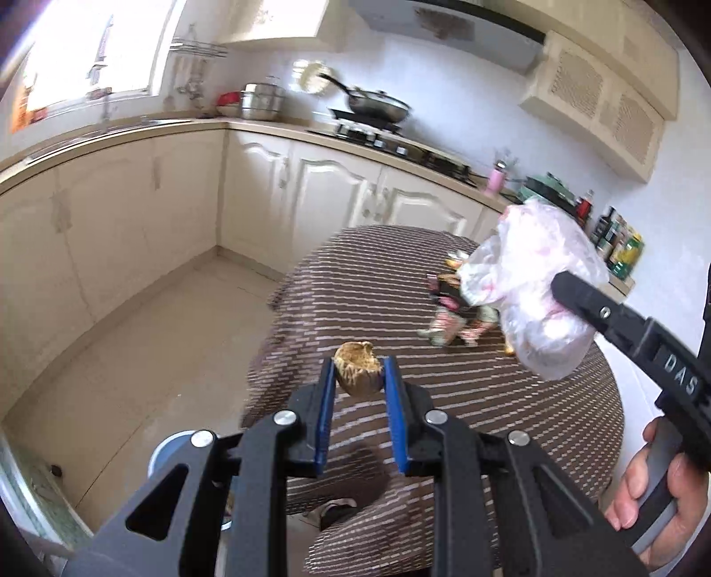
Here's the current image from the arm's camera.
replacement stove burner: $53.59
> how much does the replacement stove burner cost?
$53.59
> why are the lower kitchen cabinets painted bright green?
they aren't green, the lower cabinets are a cream or off-white color.
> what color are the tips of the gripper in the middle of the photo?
blue
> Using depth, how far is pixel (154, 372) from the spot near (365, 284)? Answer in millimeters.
It's about 952 millimeters.
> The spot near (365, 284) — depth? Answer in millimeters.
Depth: 334 millimeters.
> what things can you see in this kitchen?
a gripper holding a small brown lump, a cloth-covered table, a plastic bag, cabinets, a stove, a pan, a pot, a range hood, bottles, a sink and a window
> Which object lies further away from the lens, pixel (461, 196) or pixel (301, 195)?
Pixel (301, 195) is further away.
